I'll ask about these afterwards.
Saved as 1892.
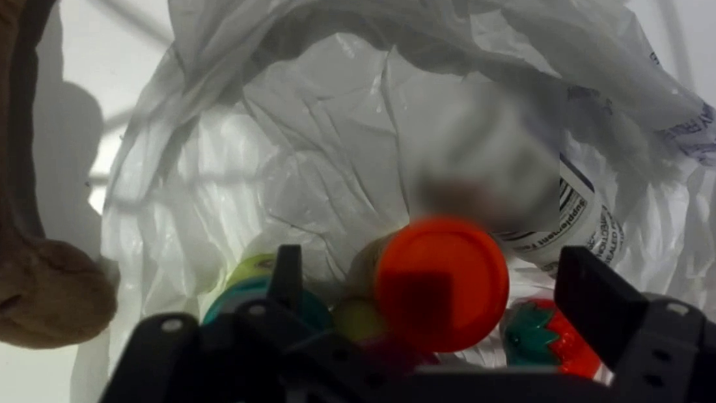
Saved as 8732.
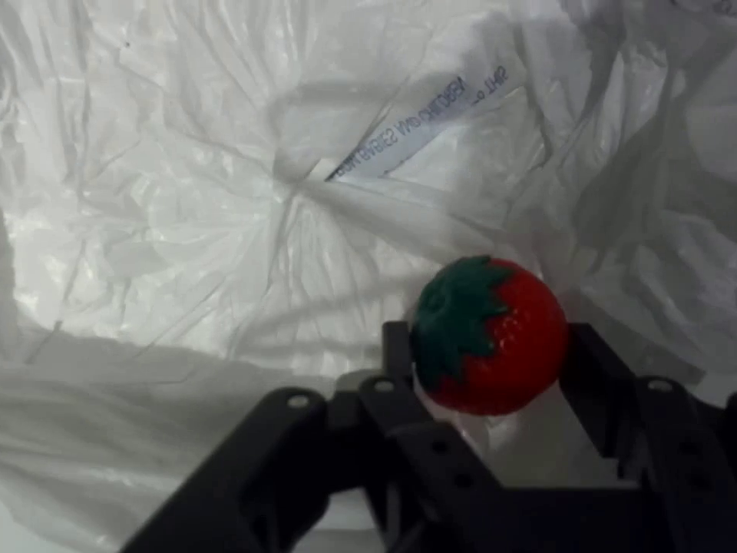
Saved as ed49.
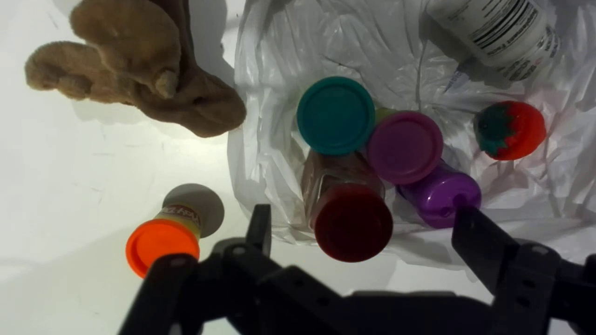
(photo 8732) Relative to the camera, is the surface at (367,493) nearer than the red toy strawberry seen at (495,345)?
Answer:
yes
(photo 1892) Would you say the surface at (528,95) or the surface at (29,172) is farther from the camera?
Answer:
the surface at (528,95)
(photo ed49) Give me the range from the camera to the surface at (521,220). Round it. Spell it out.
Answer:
twenty-four centimetres
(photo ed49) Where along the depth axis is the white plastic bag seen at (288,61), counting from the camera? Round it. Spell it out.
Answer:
twenty-five centimetres
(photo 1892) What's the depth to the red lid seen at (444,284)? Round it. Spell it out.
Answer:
eighteen centimetres
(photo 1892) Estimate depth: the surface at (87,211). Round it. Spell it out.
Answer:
twenty centimetres
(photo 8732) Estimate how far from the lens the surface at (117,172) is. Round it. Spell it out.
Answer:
twenty centimetres
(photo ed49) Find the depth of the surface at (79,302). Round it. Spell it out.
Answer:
thirty-two centimetres
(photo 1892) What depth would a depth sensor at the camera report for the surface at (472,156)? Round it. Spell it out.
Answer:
nineteen centimetres
